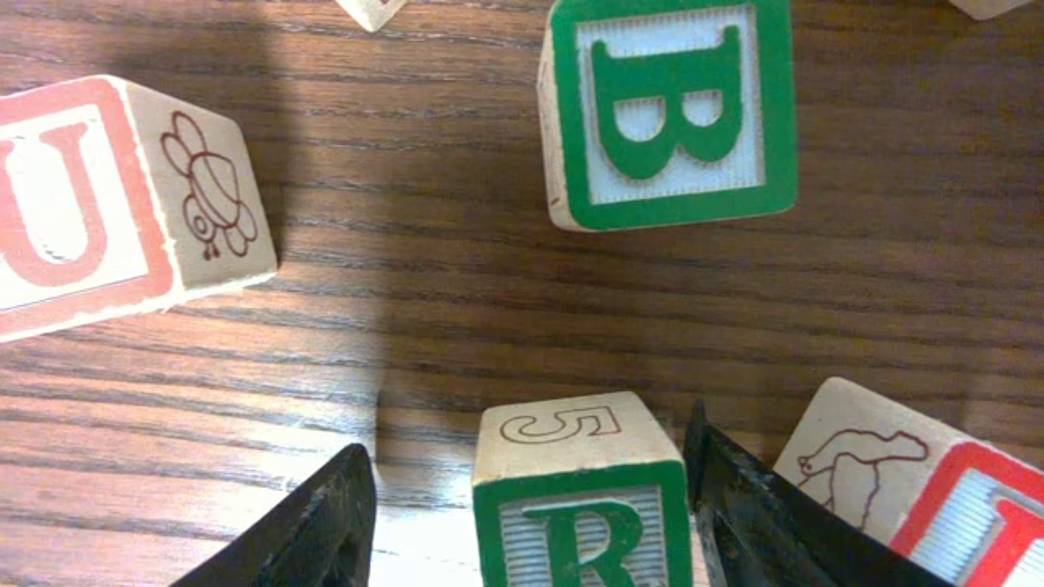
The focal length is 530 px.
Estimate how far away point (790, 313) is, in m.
0.101
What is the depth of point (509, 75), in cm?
9.5
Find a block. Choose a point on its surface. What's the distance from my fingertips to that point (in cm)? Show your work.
Where the fingertips would meet: at (515, 485), depth ≈ 9.5 cm
Block: at (136, 235), depth ≈ 6.8 cm
Ahead = object depth - fingertip depth = 6.8 - 9.5 = -2.7 cm
Right of the fingertips ≈ -4.9 cm
Down from the fingertips ≈ -4.2 cm
Total distance = √(ahead² + right² + down²) = √((-2.7)² + (-4.9)² + (-4.2)²) = 7.0 cm
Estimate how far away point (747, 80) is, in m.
0.067
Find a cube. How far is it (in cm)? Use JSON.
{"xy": [664, 87], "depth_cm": 6.7}
